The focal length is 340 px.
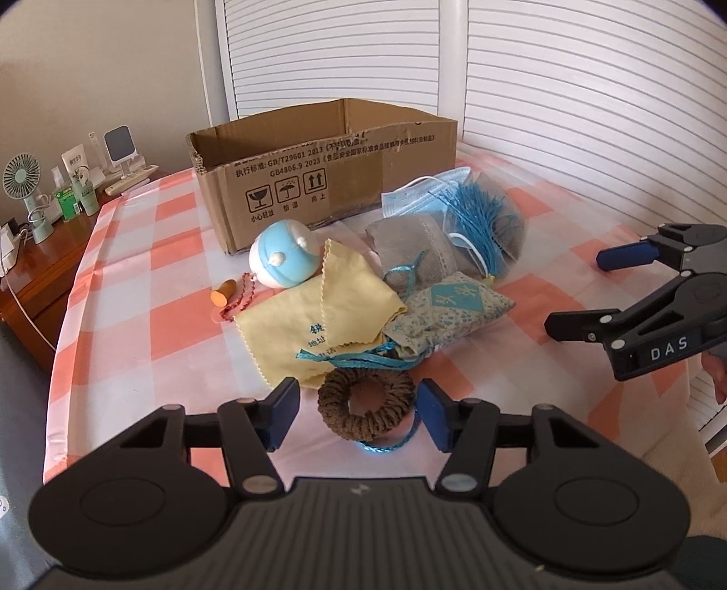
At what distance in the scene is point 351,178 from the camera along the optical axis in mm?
281

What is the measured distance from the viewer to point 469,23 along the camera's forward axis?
1.239 feet

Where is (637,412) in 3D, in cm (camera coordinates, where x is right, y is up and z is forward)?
(16.2, -6.3, 14.1)

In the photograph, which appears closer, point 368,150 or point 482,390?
point 482,390

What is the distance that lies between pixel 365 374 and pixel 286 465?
59 mm

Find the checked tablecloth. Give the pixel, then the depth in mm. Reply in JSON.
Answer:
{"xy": [136, 290], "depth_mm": 246}

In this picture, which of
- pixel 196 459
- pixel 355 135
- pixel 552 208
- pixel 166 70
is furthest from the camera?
pixel 166 70

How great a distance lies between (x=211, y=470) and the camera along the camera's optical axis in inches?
5.46

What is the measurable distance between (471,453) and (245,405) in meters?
0.07

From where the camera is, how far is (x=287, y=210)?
0.27 meters

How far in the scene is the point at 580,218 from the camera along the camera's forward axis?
0.30 metres

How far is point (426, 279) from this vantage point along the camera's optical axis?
0.23 m

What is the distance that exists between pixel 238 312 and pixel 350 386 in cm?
10.2

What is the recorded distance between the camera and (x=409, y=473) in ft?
0.45

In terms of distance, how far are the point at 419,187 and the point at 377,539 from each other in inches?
10.19

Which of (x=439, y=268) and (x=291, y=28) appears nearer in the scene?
(x=439, y=268)

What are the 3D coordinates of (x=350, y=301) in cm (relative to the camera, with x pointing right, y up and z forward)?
(-0.7, 0.2, 21.9)

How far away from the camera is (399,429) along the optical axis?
15.5cm

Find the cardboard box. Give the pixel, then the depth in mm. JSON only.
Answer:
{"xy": [327, 154], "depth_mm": 256}
